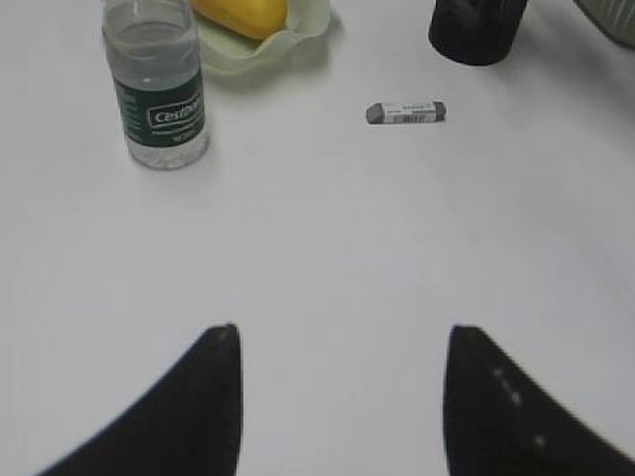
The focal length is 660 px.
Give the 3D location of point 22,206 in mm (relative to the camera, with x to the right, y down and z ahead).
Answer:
(-200, -22, 452)

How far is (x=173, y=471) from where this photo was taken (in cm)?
7.9

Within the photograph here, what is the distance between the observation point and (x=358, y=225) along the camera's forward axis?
0.47 meters

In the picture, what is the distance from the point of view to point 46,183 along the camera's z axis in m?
0.47

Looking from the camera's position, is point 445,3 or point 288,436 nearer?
point 288,436

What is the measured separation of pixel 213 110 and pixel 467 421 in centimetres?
45.3

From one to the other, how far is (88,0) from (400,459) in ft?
1.58

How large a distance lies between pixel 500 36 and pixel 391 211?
0.698 feet

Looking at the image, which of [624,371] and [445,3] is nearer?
[624,371]

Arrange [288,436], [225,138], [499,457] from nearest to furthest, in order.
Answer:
[499,457] < [288,436] < [225,138]

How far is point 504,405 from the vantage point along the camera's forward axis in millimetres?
90

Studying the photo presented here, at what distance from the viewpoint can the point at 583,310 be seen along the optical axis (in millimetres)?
438

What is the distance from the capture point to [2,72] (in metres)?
0.53

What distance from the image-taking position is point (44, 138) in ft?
1.61

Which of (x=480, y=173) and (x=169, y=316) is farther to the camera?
(x=480, y=173)

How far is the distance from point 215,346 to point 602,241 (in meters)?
0.43

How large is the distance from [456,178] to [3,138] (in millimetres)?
339

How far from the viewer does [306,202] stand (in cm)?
47.4

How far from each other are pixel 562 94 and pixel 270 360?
362 millimetres

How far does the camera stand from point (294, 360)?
0.40 meters

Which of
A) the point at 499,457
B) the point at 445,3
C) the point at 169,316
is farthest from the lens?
the point at 445,3

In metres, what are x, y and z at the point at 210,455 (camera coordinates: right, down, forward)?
(-0.015, 0.031, 0.098)

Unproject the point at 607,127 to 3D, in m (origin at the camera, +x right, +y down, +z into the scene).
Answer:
(0.246, -0.094, 0.553)
